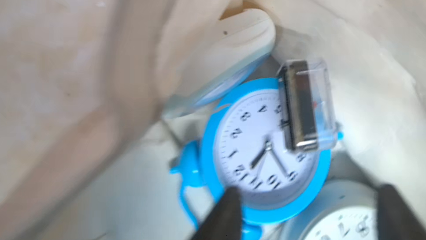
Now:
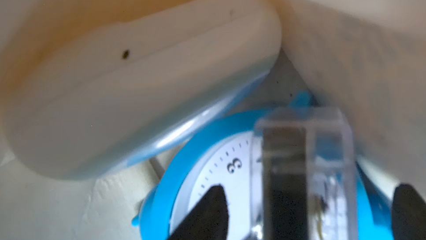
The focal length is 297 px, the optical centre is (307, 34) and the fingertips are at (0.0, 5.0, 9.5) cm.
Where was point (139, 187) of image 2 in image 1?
[169, 151]
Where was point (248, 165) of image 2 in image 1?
[255, 114]
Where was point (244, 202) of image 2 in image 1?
[255, 135]
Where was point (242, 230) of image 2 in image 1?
[254, 151]
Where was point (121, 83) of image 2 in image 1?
[222, 46]
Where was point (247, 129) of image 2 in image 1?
[253, 91]
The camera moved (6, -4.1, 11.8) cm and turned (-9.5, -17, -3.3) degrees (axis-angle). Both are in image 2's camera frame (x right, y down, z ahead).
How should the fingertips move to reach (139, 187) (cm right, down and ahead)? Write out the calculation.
Same point in image 1: (169, 151)
Lens distortion: small
Corrected for the turn = (169, 151) rotated by (9.5, 17, 3.3) degrees = (265, 85)
Disparity in x = 265 - 139 = 126 px
Pixels from centre = 265 - 307 = -42 px
Depth = (focal length × move right - pixels from centre × move ahead) / disparity = (297 × 6 - (-42) × 11.8) / 126 = (1782 - (-495.6)) / 126 = 2277.6 / 126 = 18.1 cm
Right of the camera ≈ -10.2 cm
Down from the camera ≈ 8.8 cm
Offset = (right, down, depth) - fingertips = (-10.2, 8.8, 18.1) - (0.0, 5.0, 9.5) = (-10.2, 3.8, 8.6) cm
If I closed now, would that point be between the fingertips? no
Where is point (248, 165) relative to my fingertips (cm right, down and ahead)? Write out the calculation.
Same point in image 1: (255, 114)
Lens distortion: small
Corrected for the turn = (255, 114) rotated by (9.5, 17, 3.3) degrees = (341, 62)
Disparity in y = 62 - 165 = -103 px
Pixels from centre = 62 - 34 = 28 px
Depth = (focal length × move down - pixels from centre × move ahead) / disparity = (297 × (-4.1) - 28 × 11.8) / (-103) = (-1217.7 - 330.4) / (-103) = -1548.1 / (-103) = 15.0 cm
Right of the camera ≈ -3.0 cm
Down from the camera ≈ 6.2 cm
Offset = (right, down, depth) - fingertips = (-3.0, 6.2, 15.0) - (0.0, 5.0, 9.5) = (-3.0, 1.2, 5.5) cm
If I closed now, would that point be between the fingertips? no
